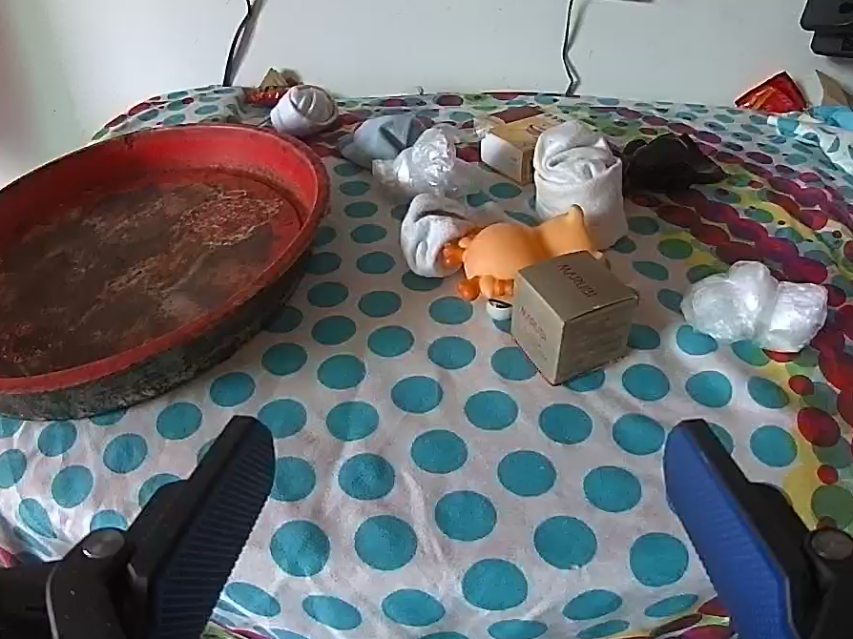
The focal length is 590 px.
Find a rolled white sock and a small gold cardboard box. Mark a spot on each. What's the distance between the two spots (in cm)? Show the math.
Rolled white sock: at (572, 174), depth ≈ 35.6 cm
Small gold cardboard box: at (572, 317), depth ≈ 26.1 cm
Offset across the image ≈ 8.1 cm
Depth offset = 35.6 - 26.1 = 9.5 cm
Distance = sqrt(offset across the image^2 + depth offset^2) = sqrt(8.1^2 + 9.5^2) = 12.5 cm
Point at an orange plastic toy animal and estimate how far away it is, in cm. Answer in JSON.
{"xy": [524, 249], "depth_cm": 31.1}
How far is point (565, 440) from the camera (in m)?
0.256
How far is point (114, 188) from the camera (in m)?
0.461
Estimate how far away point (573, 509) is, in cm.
22.5
